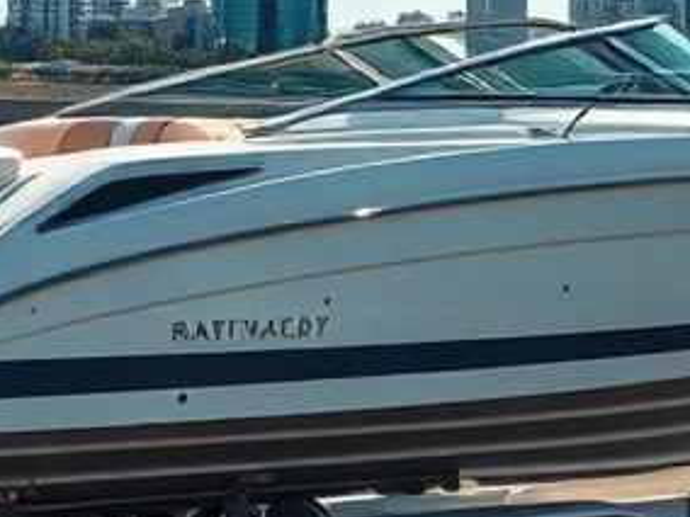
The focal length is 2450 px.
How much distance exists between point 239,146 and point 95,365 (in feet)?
3.72

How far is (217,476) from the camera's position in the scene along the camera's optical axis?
9.21 metres

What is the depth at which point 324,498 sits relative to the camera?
10.4 m

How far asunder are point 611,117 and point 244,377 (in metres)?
2.28

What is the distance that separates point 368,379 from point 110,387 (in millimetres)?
1114

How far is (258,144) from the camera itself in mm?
9374

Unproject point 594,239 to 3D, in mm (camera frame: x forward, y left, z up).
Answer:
(9878, -1005, 79)

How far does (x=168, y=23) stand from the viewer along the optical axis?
2014 inches

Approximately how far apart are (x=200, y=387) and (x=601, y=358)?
193 centimetres

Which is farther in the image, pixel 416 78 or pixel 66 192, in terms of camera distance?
pixel 416 78

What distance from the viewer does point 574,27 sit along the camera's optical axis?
10990mm

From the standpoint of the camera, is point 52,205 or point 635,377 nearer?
point 52,205

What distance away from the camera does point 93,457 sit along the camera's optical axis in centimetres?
877

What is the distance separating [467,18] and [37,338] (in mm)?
3241

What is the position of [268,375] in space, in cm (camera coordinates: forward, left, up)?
(902, 28, -43)

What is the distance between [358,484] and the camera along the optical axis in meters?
9.84

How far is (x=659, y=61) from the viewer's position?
35.8 feet

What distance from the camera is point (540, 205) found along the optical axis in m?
9.70

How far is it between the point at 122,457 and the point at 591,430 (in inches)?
89.3

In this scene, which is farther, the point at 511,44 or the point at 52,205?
the point at 511,44

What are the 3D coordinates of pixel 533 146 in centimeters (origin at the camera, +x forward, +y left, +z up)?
(979, -75, 45)
